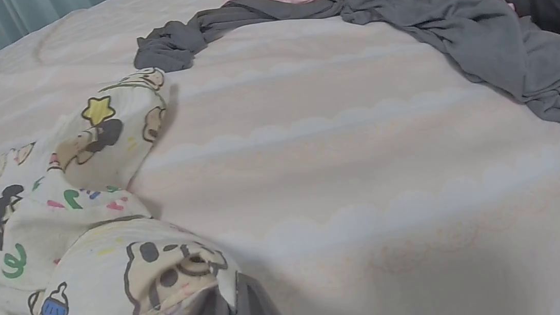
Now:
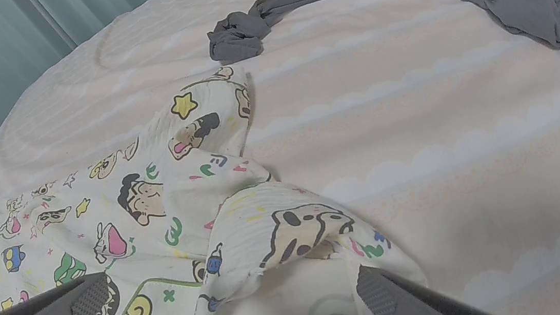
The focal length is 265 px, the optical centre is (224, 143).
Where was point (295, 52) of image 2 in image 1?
[223, 71]
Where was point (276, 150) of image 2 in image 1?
[169, 183]
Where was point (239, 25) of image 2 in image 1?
[174, 35]
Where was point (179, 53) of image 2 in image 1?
[111, 56]
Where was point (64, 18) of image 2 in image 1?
[23, 5]
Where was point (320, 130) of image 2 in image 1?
[224, 164]
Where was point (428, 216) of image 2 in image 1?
[338, 299]
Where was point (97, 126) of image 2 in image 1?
[7, 122]
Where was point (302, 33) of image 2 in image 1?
[237, 52]
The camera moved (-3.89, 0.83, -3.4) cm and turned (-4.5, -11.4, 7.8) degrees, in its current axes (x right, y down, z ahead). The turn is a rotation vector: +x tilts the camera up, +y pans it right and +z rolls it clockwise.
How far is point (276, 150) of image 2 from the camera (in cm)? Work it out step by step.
Same point in image 1: (169, 183)
Lens distortion: small
With the camera's turn undone = (169, 183) rotated by (4.5, 11.4, -7.8) degrees = (227, 165)
Parallax in x = 227 - 276 = -49 px
Pixels from centre = 227 - 224 = 3 px
Depth = (focal length * move right - pixels from centre * move ahead) / parallax = (265 * (-3.89) - 3 * (-3.4)) / (-49) = (-1030.85 - (-10.2)) / (-49) = -1020.65 / (-49) = 20.8 cm
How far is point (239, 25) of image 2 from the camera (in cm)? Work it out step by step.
Same point in image 1: (174, 35)
Lens distortion: too large to triangulate
Depth by eye ~ 32.7 cm
